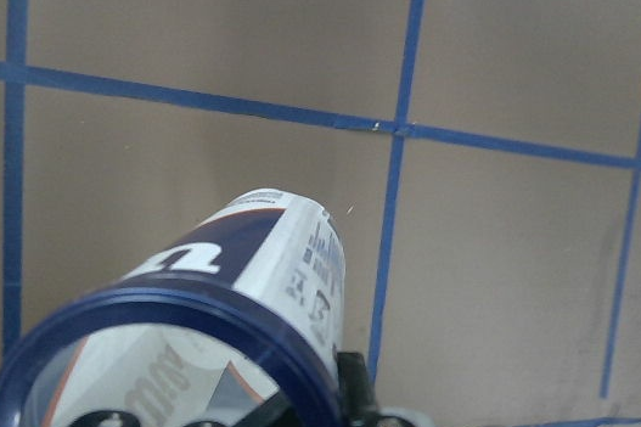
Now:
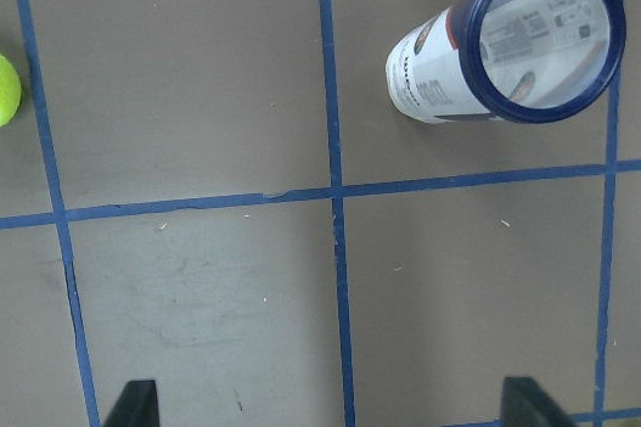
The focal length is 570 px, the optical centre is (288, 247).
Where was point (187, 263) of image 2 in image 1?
out of view
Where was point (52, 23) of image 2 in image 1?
out of view
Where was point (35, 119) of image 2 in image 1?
out of view
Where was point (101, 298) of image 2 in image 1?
out of view
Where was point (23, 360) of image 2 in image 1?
out of view
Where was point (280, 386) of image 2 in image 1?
out of view
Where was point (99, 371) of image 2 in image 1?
out of view
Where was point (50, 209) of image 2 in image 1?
out of view
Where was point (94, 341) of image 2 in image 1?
out of view
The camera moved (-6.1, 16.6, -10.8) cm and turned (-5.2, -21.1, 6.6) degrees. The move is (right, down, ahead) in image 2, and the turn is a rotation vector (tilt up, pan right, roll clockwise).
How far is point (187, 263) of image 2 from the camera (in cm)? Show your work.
Same point in image 1: out of view, so can't triangulate
Estimated depth: about 49.9 cm
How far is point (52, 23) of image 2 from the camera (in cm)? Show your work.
Same point in image 1: out of view, so can't triangulate
Estimated depth: about 45.2 cm
